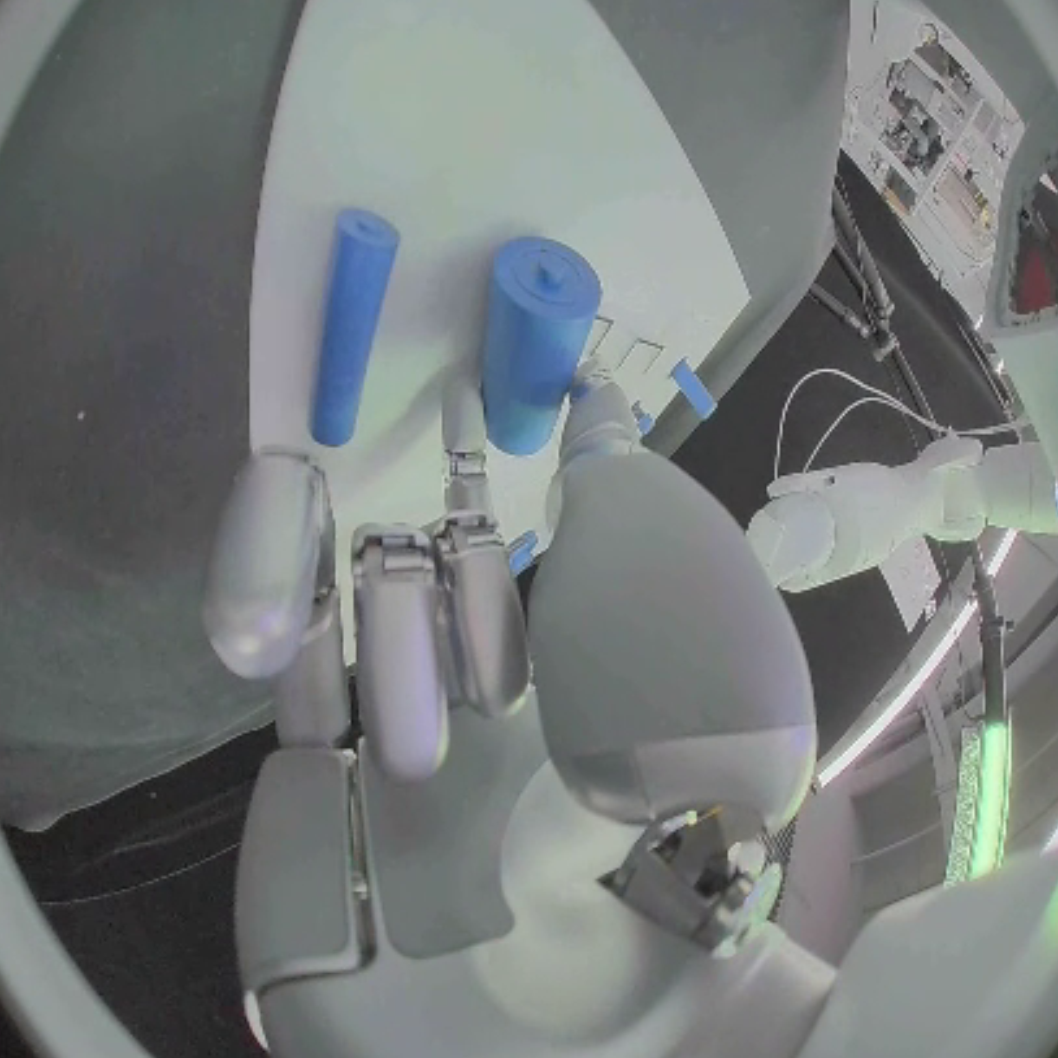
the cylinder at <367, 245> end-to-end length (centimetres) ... 4.8
